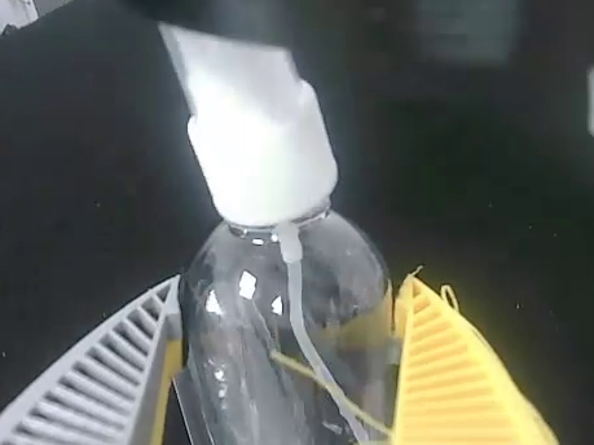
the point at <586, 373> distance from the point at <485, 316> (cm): 6
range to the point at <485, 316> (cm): 33
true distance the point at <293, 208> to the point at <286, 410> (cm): 4
